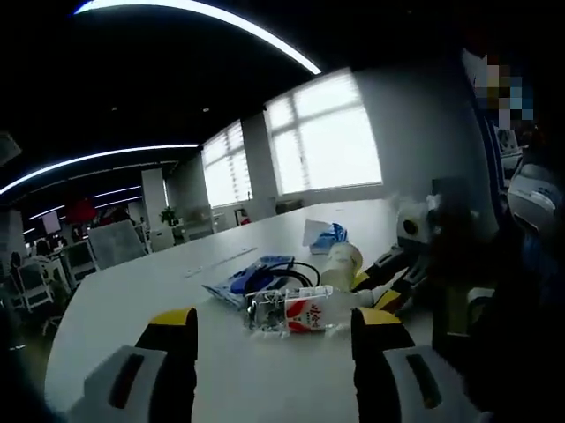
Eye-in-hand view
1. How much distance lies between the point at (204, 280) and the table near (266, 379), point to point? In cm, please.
27 cm
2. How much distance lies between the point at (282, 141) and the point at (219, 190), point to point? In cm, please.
185 cm
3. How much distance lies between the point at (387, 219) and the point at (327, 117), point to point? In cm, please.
229 cm
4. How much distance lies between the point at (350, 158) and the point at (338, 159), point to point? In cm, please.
17 cm
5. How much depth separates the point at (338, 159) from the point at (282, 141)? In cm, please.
39 cm
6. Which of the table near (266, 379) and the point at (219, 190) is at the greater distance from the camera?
the point at (219, 190)
